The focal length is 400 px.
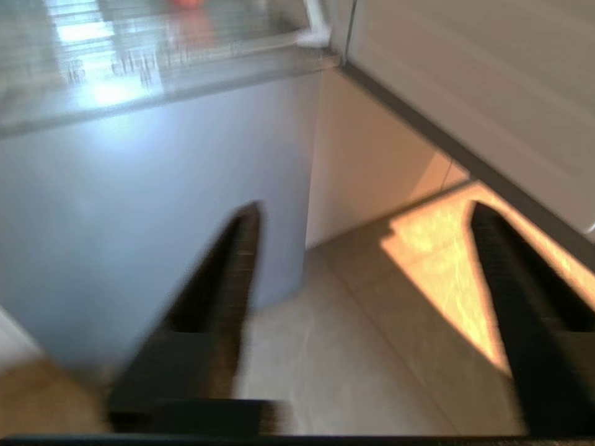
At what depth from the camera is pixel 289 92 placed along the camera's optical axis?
0.72 m

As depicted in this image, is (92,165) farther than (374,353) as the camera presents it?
No

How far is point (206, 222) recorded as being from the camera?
2.760 feet

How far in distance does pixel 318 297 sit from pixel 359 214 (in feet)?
0.96

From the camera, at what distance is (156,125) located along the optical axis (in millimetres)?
640

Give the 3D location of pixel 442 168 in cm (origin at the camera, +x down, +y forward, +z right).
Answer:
(-19.0, 134.5, 49.7)

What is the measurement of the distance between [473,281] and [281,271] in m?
0.67

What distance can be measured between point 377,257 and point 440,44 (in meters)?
1.03

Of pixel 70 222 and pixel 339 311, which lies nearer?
pixel 70 222

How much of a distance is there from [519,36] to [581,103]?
79 mm

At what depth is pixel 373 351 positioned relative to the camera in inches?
45.44

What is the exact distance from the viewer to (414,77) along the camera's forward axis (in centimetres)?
45.1

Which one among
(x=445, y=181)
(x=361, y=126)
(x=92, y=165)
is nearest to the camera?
(x=92, y=165)

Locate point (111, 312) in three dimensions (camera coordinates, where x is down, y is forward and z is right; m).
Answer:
(0.189, 0.885, -0.390)

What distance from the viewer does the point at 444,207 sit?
1541 millimetres

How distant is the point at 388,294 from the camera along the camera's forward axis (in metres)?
1.28

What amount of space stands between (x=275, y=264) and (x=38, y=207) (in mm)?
573

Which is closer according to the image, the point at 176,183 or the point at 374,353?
the point at 176,183

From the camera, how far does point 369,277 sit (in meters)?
1.32

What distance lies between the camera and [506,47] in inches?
13.39

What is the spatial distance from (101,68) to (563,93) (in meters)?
0.56

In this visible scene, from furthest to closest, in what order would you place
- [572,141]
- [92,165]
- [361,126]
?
[361,126]
[92,165]
[572,141]

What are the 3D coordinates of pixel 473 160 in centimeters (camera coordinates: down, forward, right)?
(-6.8, 42.1, 19.1)
